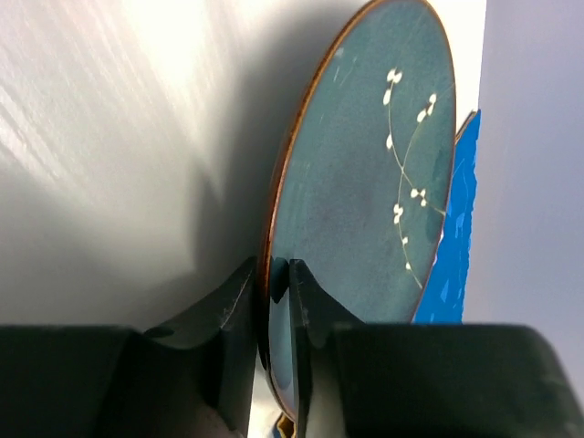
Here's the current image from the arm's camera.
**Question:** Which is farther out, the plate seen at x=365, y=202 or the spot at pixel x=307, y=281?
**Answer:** plate seen at x=365, y=202

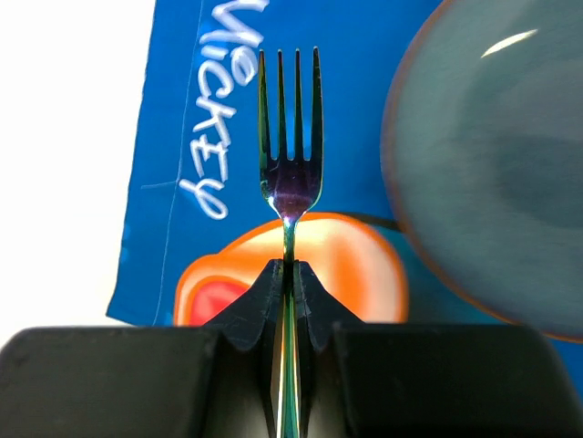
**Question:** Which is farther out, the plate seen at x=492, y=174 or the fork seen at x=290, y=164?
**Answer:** plate

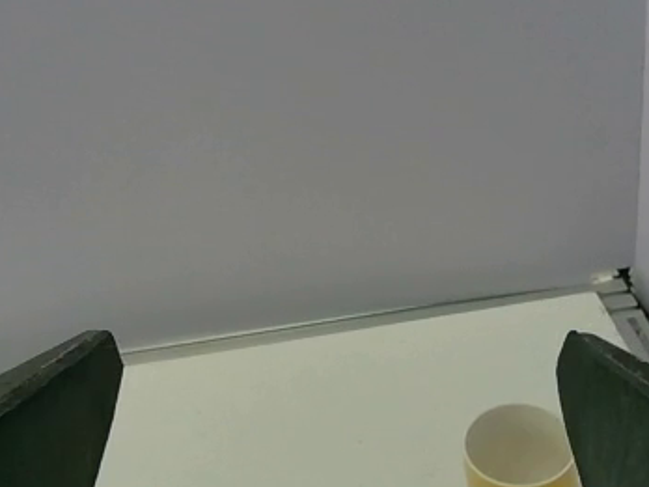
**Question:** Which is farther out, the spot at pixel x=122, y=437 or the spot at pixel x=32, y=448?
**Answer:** spot at pixel x=122, y=437

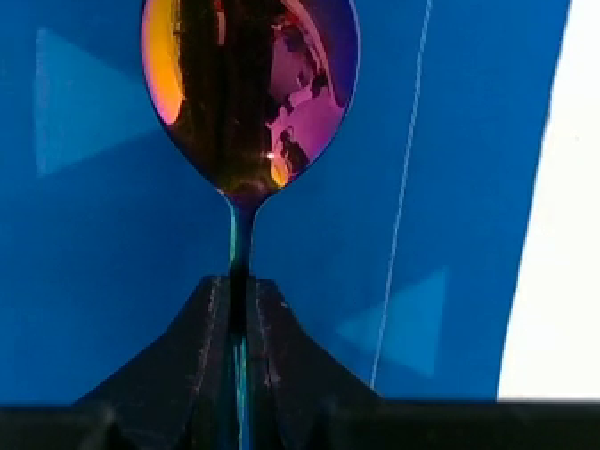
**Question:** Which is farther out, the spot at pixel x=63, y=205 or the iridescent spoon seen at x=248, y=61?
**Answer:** spot at pixel x=63, y=205

